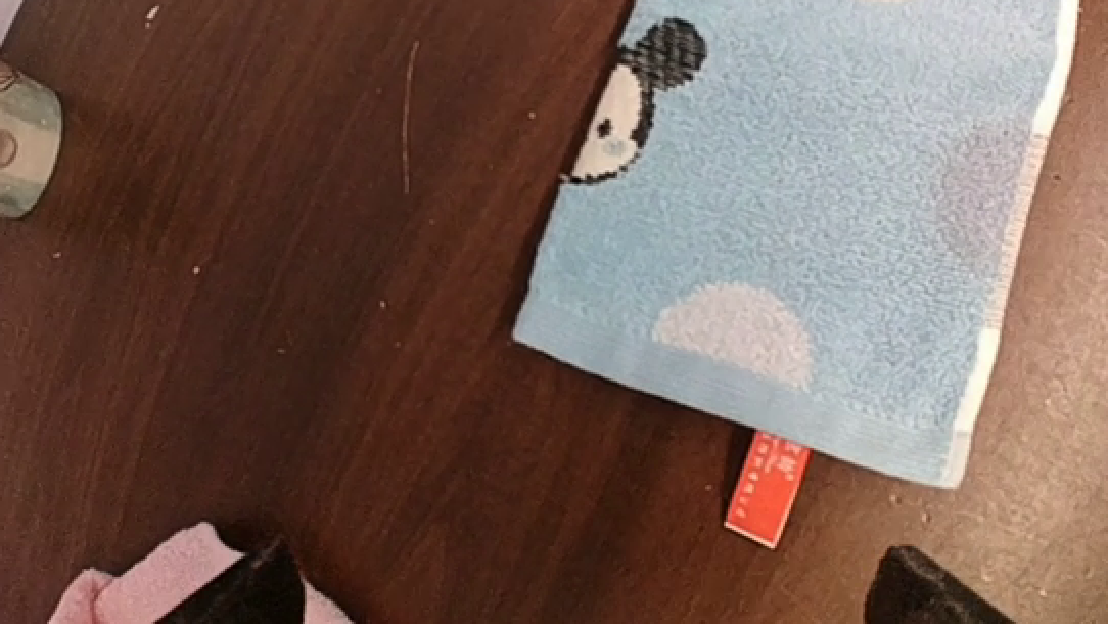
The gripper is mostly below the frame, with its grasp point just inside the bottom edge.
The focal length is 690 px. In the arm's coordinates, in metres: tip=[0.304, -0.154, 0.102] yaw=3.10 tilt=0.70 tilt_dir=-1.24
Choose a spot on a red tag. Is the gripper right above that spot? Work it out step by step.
Red tag: at (767, 489)
Where the gripper would land: (682, 504)
Error right in the image ≈ 0.024 m
Error up in the image ≈ 0.005 m
Image right, in the arm's axes = (cos(yaw), sin(yaw)) = (cos(3.10), sin(3.10)) = (-0.999, 0.042)
Image up, in the arm's axes = (-sin(yaw), cos(yaw)) = (-0.042, -0.999)
Move = error right × image right + error up × image up = 0.024 × (-0.999, 0.042) + 0.005 × (-0.042, -0.999) = (-0.024, -0.004) m
Target = tip + move = (0.304, -0.154) + (-0.024, -0.004) = (0.280, -0.158) m
Distance to move = √((-0.024)² + (-0.004)²) = 0.024 m
Lined up (within 0.02 m)? 0.024 ≥ 0.02, so no
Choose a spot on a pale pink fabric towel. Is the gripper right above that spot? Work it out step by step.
Pale pink fabric towel: at (103, 608)
Where the gripper would land: (682, 504)
Error right in the image ≈ -0.221 m
Error up in the image ≈ -0.070 m
Image right, in the arm's axes = (cos(yaw), sin(yaw)) = (cos(3.10), sin(3.10)) = (-0.999, 0.042)
Image up, in the arm's axes = (-sin(yaw), cos(yaw)) = (-0.042, -0.999)
Move = error right × image right + error up × image up = -0.221 × (-0.999, 0.042) + (-0.070) × (-0.042, -0.999) = (0.224, 0.061) m
Target = tip + move = (0.304, -0.154) + (0.224, 0.061) = (0.528, -0.093) m
Distance to move = √(0.224² + 0.061²) = 0.232 m
Lined up (within 0.02 m)? 0.232 ≥ 0.02, so no
